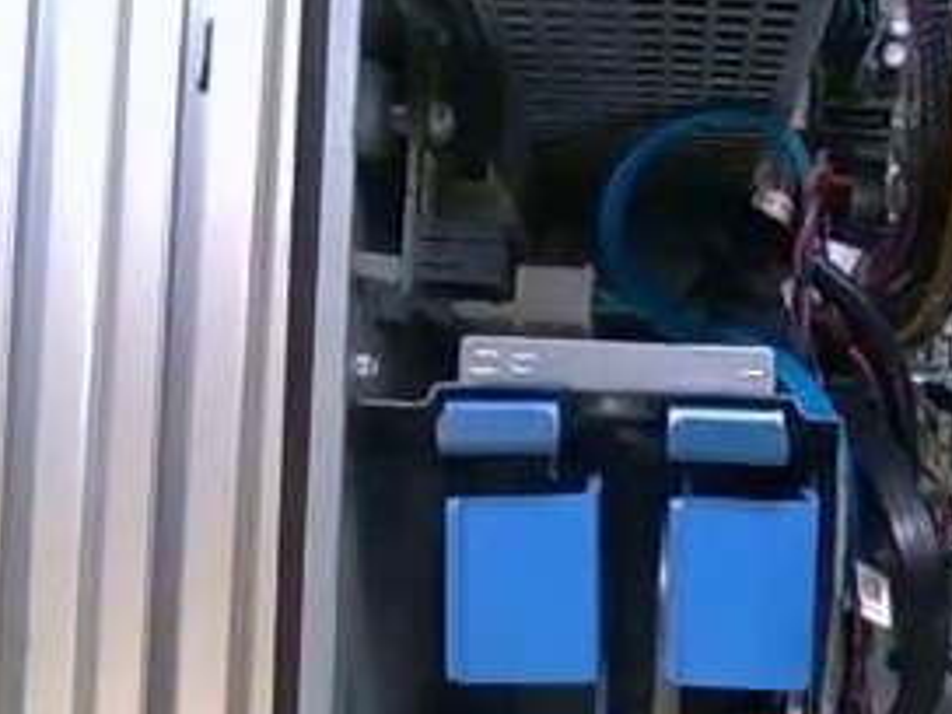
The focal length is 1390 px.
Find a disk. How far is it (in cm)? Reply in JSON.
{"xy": [572, 547], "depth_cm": 19.2}
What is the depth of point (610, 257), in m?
0.256
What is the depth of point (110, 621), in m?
0.348
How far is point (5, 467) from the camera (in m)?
0.347
